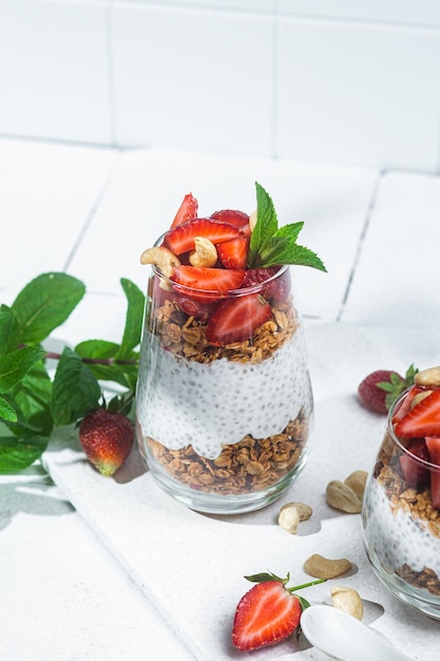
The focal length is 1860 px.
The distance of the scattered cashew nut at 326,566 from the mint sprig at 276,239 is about 15 cm.
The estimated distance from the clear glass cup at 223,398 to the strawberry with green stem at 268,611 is 10 cm.
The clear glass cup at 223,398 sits 82 cm from the camera.
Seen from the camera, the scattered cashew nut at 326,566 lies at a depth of 83 cm.
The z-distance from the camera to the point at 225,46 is 117 cm.
